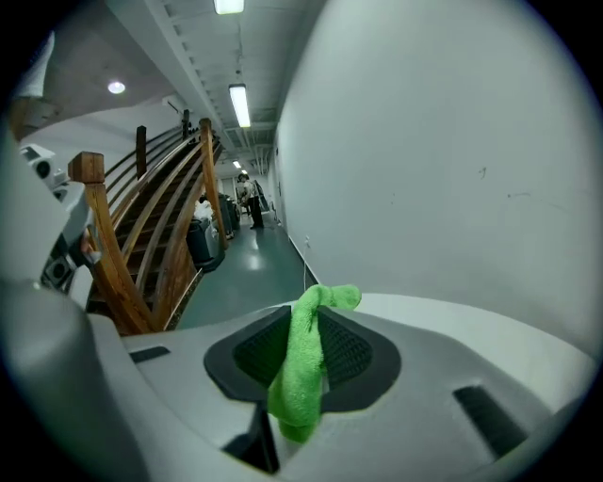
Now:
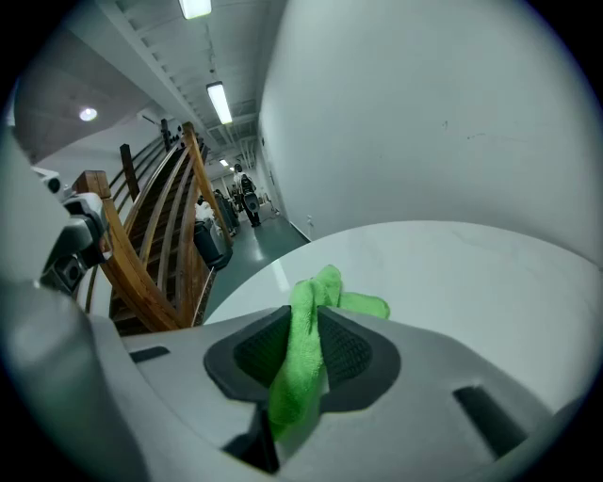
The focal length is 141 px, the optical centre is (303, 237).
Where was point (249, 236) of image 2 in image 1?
[247, 242]
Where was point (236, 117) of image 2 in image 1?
[255, 122]
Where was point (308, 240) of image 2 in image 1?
[303, 260]
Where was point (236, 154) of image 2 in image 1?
[250, 159]
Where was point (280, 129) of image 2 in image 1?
[294, 142]
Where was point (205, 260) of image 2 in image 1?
[194, 260]
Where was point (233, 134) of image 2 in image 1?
[249, 138]
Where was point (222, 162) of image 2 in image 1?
[235, 163]
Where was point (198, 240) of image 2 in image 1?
[191, 239]
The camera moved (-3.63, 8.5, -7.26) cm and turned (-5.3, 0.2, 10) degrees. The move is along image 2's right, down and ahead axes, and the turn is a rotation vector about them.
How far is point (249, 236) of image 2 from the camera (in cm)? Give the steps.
In image 1: (247, 242)
Lens distortion: small
With the camera's turn undone = (247, 242) rotated by (5.3, -0.2, -10) degrees = (247, 239)
Parallax in y = 239 - 236 = 3 px, too small to triangulate
Depth by eye ≈ 284.2 cm
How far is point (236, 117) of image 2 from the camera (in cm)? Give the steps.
In image 1: (255, 122)
Lens distortion: too large to triangulate
Depth by eye ≈ 222.9 cm
